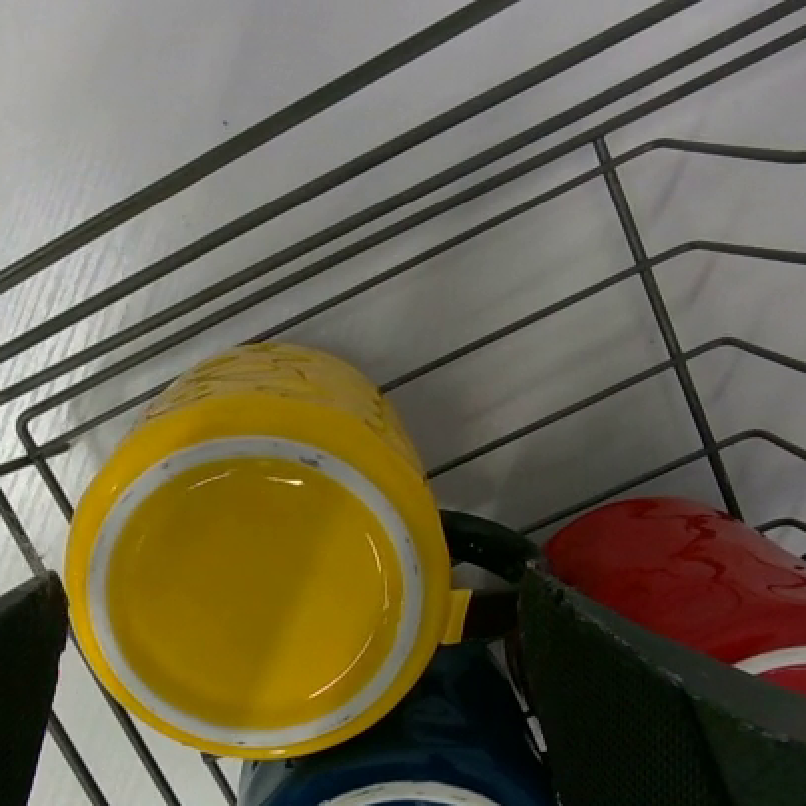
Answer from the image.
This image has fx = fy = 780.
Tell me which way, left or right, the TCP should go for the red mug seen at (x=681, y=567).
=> right
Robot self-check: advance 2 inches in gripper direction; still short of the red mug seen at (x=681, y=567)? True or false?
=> false
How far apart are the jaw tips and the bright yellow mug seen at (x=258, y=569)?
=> 0.012 meters
